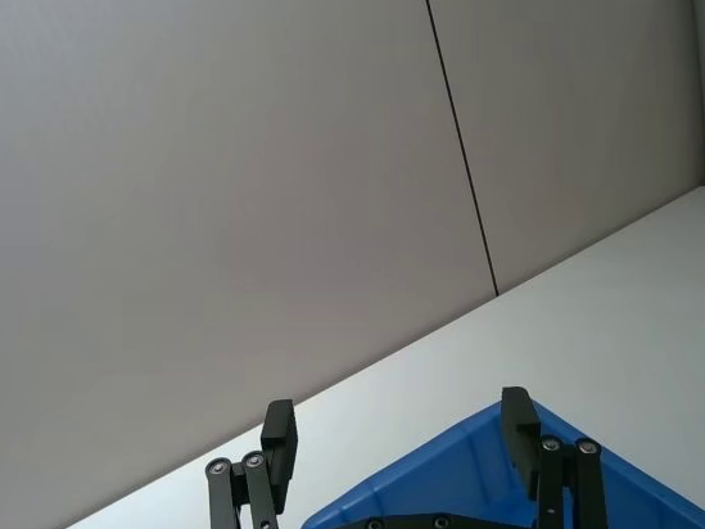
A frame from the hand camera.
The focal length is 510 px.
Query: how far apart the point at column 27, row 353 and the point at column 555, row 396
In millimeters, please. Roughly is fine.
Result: About 463 mm.
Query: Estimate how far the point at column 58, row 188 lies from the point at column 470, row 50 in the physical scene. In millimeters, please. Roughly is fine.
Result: My estimate is 445 mm.
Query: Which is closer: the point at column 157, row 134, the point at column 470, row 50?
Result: It's the point at column 157, row 134.
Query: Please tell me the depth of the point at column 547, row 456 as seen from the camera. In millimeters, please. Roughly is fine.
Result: Looks like 147 mm.
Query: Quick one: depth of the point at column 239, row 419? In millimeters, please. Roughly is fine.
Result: About 539 mm from the camera.
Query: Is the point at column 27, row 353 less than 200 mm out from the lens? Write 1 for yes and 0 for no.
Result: 0
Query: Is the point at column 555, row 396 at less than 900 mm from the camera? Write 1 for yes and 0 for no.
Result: 1
